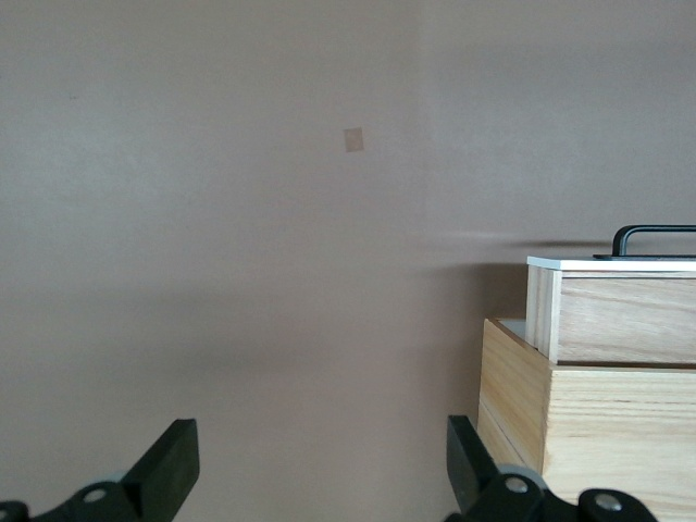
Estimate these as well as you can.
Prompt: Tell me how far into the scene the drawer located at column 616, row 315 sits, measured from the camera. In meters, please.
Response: approx. 0.414 meters

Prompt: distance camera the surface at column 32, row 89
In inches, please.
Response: approx. 21.9 inches

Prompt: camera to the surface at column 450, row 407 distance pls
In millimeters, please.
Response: approx. 614 millimeters

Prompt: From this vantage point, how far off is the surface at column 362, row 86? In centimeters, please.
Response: approx. 55.6 centimeters

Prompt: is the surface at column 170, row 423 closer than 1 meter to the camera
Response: yes

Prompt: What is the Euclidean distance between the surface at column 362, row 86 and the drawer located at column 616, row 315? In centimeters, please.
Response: approx. 40.5 centimeters

